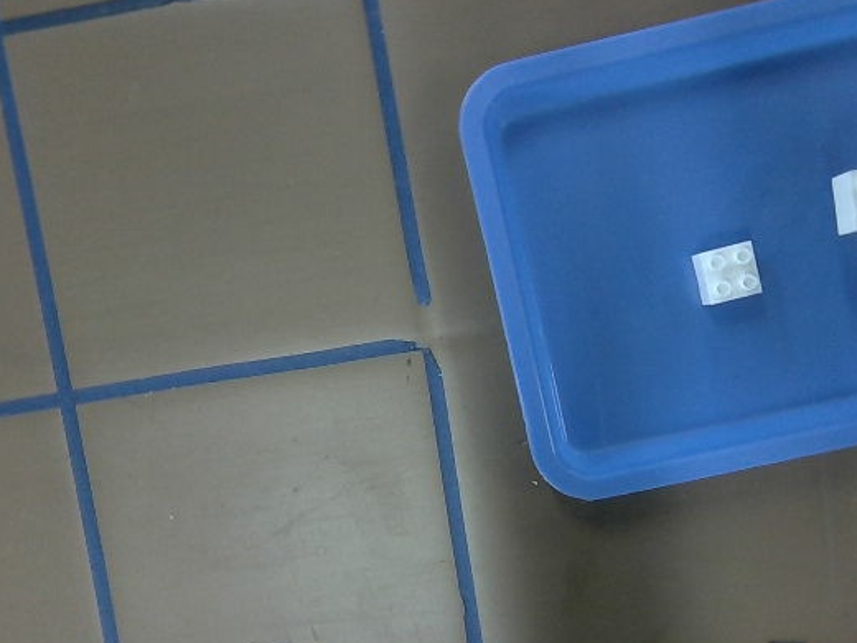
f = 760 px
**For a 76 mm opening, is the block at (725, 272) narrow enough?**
yes

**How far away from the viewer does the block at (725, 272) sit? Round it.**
about 0.46 m

